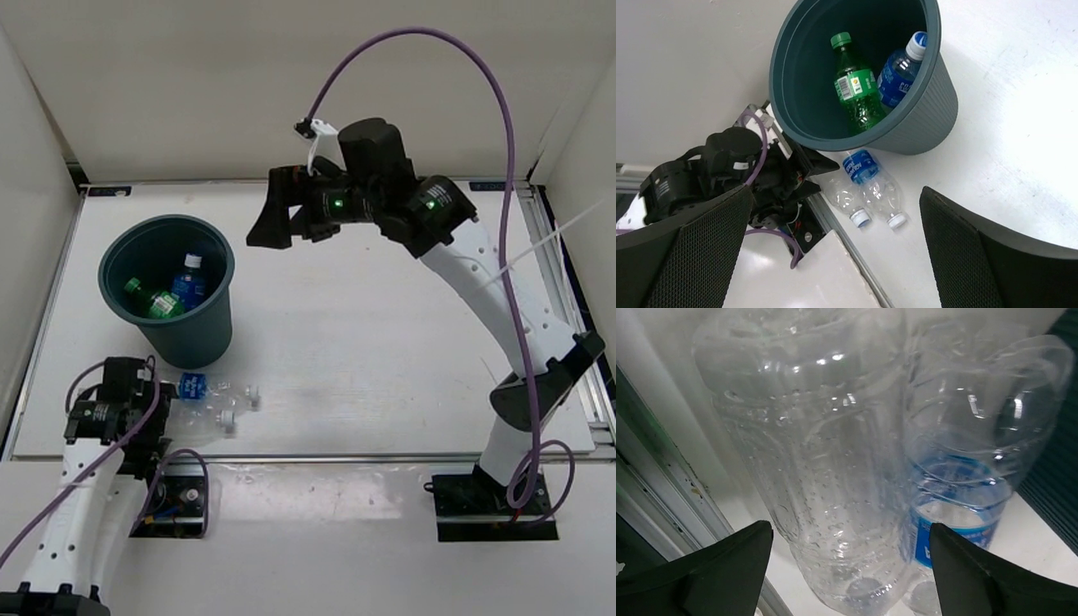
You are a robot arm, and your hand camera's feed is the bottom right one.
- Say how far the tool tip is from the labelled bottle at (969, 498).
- 62 millimeters
